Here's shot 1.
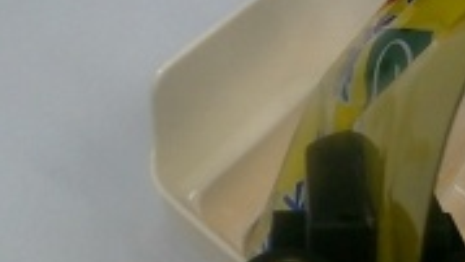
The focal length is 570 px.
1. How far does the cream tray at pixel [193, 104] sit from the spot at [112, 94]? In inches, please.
Roughly 3.7 inches
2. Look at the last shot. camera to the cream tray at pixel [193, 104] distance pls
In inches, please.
Roughly 10.2 inches
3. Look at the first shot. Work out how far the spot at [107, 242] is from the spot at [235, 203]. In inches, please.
Roughly 3.1 inches
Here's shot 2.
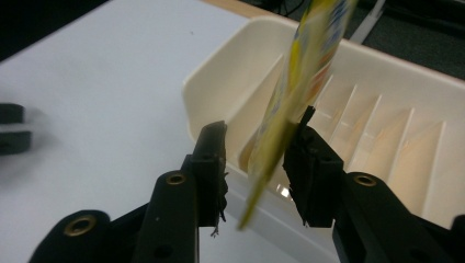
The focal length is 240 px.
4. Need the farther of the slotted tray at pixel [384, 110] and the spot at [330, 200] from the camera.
The slotted tray at pixel [384, 110]
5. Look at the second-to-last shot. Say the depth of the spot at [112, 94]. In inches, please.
Roughly 13.3 inches
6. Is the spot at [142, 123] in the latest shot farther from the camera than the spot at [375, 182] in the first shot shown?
Yes
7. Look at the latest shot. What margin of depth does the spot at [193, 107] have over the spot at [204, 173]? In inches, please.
Roughly 5.2 inches
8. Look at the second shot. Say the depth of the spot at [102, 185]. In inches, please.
Roughly 9.3 inches
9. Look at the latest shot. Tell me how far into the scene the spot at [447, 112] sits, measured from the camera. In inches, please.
Roughly 8.0 inches
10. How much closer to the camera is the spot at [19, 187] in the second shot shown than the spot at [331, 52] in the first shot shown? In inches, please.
3.1 inches
